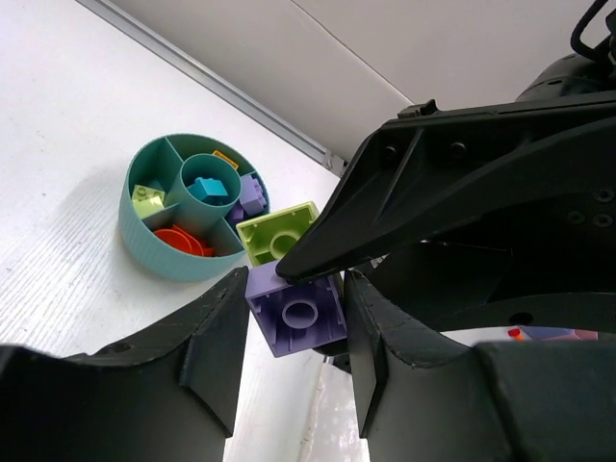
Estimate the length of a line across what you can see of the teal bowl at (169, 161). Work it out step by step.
Actual span ≈ 16.1 cm
Edges: (149, 270), (225, 145)
Span in the image = sqrt((225 - 149)^2 + (270 - 145)^2) = 146 px
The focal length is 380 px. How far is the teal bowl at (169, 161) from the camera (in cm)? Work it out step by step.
Distance from the camera = focal length * actual span / span in the image = 380 * 16.1 / 146 = 41.9 cm
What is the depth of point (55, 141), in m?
0.426
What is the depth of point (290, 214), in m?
0.149
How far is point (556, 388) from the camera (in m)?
0.031
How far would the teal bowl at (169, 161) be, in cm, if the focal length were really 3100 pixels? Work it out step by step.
Distance from the camera = focal length * actual span / span in the image = 3100 * 16.1 / 146 = 341.8 cm
